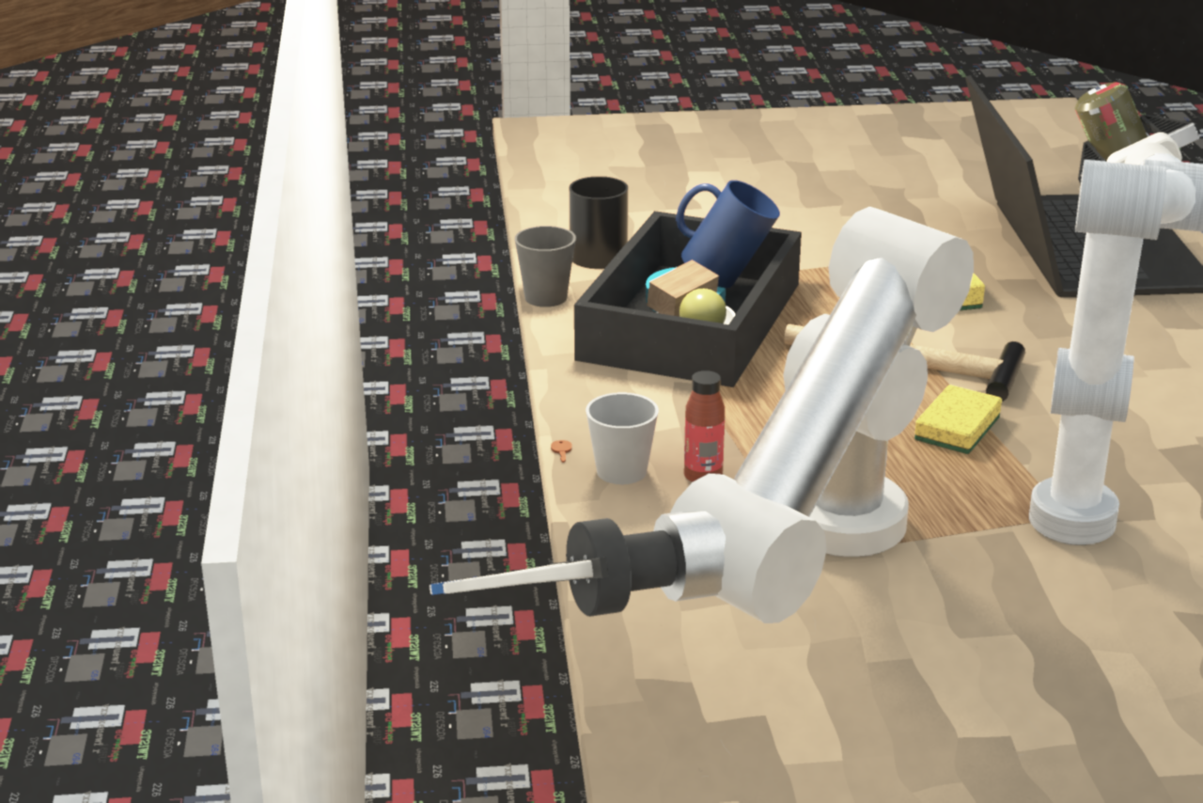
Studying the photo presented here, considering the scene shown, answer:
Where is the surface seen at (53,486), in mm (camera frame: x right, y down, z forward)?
(-947, 147, 3250)

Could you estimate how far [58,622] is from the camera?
9.512ft

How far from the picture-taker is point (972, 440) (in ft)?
6.79

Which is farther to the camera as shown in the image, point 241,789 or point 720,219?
point 720,219

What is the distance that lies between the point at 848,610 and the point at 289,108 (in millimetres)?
716

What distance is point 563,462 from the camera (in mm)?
2059

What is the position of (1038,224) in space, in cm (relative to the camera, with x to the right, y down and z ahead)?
(55.4, -22.4, 238.3)

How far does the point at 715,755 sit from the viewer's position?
5.339ft

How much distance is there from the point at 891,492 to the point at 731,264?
514mm

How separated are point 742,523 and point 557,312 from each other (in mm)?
852

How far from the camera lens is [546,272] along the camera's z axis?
2.37m

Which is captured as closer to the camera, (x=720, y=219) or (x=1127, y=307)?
(x=1127, y=307)

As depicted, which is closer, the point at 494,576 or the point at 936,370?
the point at 494,576

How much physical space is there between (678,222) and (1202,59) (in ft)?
10.01

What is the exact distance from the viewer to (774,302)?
2.34 metres

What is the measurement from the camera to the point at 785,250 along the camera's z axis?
7.770ft

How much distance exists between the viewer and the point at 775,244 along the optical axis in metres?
2.43
